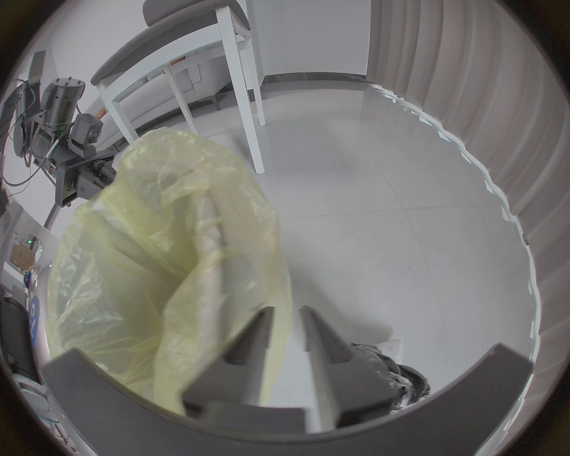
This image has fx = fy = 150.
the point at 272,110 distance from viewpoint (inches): 29.6
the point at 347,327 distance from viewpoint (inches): 9.0
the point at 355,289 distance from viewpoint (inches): 10.3
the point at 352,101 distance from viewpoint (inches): 30.5
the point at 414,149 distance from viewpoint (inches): 18.5
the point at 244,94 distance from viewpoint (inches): 10.2
